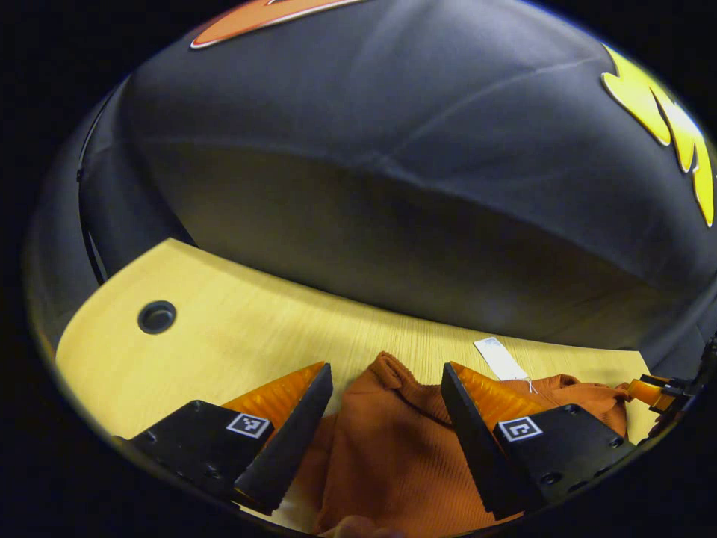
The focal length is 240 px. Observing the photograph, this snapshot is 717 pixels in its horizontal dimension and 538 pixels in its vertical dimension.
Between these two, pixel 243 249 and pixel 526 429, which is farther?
pixel 243 249

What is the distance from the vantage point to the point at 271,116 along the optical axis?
144 mm

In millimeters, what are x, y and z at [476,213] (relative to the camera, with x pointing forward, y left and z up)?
(155, -85, 47)

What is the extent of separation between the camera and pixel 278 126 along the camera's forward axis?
5.84 inches

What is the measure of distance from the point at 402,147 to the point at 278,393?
7.28 inches

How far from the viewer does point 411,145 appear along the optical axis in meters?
0.139

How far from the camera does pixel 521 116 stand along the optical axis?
102mm

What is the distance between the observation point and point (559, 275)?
0.168m

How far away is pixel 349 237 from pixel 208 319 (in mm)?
223

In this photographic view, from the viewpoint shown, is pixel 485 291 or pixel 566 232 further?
pixel 485 291

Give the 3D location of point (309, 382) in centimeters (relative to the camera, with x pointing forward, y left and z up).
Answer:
(12.3, 3.1, -7.4)

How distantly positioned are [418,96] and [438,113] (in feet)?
0.066

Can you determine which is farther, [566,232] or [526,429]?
[566,232]

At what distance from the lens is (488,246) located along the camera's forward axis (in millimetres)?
172

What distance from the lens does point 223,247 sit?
0.269 metres

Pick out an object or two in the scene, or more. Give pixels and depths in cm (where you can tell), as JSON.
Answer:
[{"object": "white tag", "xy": [500, 359]}, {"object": "pale wooden table", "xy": [233, 336], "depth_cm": 25.2}, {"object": "rust-orange ribbed garment", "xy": [390, 456], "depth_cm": 14.1}]

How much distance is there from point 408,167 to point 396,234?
0.062 meters

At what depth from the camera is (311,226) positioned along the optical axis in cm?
20.5
